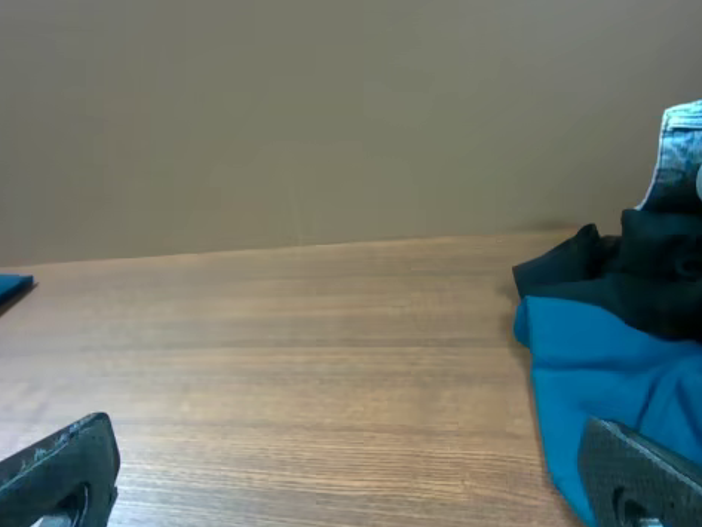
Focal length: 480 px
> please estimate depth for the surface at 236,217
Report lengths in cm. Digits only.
65.5
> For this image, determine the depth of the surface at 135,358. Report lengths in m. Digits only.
0.477
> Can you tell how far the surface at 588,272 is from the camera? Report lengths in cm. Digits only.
41.2
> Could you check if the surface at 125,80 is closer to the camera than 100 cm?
yes
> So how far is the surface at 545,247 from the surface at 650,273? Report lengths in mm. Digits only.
193
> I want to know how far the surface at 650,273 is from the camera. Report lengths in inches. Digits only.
14.0
